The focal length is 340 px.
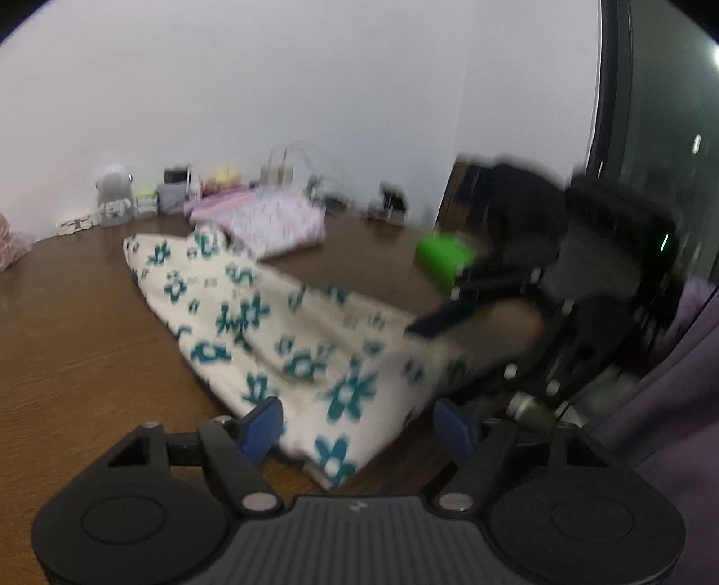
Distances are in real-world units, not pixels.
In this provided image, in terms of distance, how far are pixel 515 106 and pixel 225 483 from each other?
120.7cm

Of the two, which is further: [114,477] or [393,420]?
[393,420]

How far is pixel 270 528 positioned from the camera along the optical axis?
0.052 m

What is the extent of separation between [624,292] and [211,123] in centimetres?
83.8

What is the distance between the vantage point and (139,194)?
23.10 inches

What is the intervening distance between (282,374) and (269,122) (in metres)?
0.753

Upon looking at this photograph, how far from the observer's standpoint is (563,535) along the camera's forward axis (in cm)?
4.4

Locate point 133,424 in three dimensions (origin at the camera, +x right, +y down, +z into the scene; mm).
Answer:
(-149, 69, 174)

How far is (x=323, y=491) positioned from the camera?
0.537 ft

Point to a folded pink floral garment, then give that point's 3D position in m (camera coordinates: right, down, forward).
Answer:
[274, 222], at (-0.123, -0.135, 0.452)

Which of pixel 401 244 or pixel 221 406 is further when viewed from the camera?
pixel 401 244

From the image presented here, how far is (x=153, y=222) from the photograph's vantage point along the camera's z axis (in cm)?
55.3

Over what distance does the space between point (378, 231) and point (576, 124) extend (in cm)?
78.7

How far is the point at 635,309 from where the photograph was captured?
15.0 cm

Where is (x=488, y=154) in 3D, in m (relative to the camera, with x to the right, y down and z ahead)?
(0.435, -0.563, 1.003)

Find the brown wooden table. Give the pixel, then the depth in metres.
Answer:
(75,341), 0.226 metres

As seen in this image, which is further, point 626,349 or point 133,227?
point 133,227

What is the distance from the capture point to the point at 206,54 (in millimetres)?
528

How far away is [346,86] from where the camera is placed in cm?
77.1
